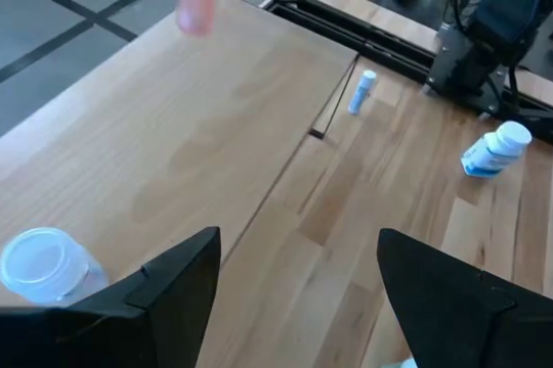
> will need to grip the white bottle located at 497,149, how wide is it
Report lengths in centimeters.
Probably around 5.2 centimeters.
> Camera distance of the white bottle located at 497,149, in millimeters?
About 441 millimeters.
